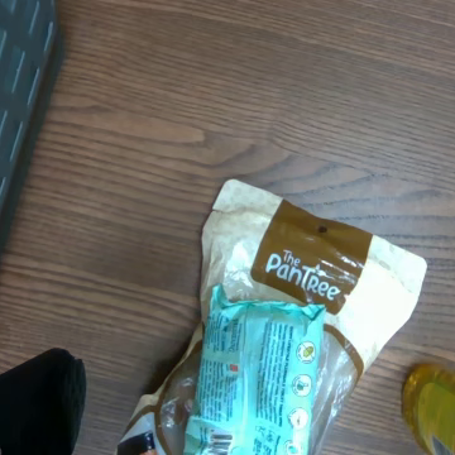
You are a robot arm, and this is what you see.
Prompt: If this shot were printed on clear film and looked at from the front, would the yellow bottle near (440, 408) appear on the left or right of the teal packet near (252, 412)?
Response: right

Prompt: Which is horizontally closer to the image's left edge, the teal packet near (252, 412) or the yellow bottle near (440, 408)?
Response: the teal packet

